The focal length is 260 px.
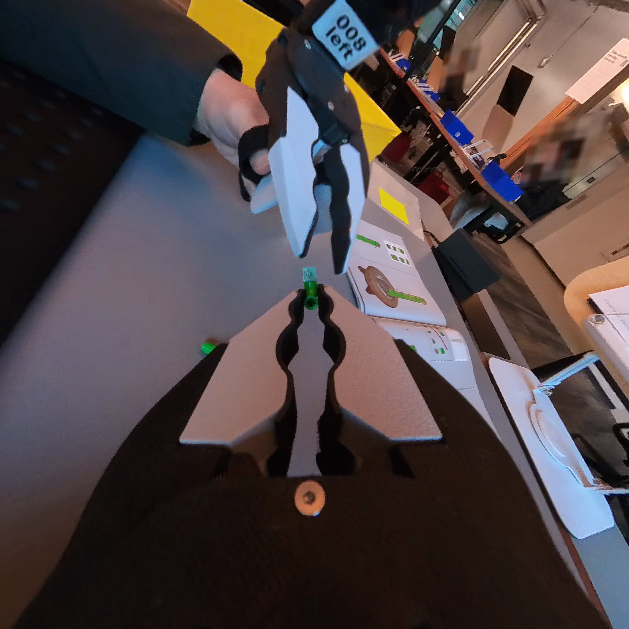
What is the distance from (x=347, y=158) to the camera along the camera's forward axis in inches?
7.40

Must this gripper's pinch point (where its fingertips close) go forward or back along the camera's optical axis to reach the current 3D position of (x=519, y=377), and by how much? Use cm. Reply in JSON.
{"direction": "forward", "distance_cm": 29.5}

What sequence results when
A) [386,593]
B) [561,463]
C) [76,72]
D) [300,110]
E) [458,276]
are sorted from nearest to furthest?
[386,593]
[300,110]
[76,72]
[561,463]
[458,276]

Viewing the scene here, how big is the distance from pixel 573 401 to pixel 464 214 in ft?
7.197

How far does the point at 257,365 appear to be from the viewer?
0.086m

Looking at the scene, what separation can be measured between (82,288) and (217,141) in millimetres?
164

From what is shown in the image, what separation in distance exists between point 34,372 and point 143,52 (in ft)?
0.776

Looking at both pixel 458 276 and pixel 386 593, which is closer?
pixel 386 593

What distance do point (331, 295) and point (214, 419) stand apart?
0.073m

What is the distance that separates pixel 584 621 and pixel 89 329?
21.4 cm

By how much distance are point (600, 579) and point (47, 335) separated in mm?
561

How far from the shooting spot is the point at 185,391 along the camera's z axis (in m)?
0.077

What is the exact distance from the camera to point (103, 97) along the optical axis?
21.6 centimetres

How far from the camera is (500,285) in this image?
134.51 inches

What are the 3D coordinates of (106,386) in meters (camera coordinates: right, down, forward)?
(-0.116, 0.040, 0.147)

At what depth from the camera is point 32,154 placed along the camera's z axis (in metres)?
0.173

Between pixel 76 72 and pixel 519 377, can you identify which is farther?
pixel 519 377

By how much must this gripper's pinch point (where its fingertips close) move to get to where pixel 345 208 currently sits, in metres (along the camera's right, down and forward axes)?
(0.023, -0.058, 0.023)

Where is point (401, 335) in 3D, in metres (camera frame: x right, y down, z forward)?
(0.101, 0.024, 0.304)

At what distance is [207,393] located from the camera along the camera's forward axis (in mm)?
76

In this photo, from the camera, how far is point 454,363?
1.123 ft

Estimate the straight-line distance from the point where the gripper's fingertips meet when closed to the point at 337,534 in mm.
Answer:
119

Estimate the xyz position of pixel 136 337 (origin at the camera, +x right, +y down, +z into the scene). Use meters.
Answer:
(-0.114, 0.015, 0.168)

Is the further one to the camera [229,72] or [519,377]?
[519,377]

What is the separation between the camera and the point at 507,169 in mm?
2897

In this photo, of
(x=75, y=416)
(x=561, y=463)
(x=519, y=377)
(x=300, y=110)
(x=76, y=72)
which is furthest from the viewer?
(x=519, y=377)

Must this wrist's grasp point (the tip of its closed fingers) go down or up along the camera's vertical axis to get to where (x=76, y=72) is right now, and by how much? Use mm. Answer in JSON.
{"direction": "up", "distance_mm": 173}
